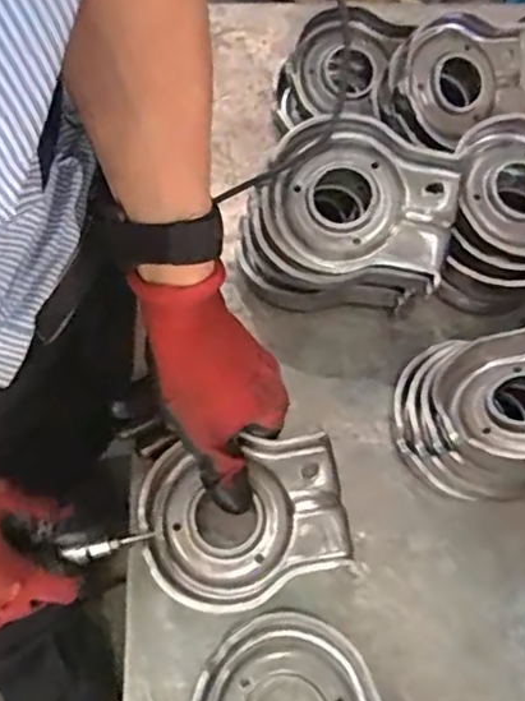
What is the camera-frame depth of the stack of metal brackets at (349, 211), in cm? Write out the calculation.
Edge pixels: (240, 218), (456, 218)
Physical size across the view ≈ 15.0 cm
Size in pixels = 456 − 240 = 216 px
Focal length ≈ 720 px
Distance = focal length × physical size ÷ size in pixels = 720 × 15.0 ÷ 216 = 50.0 cm
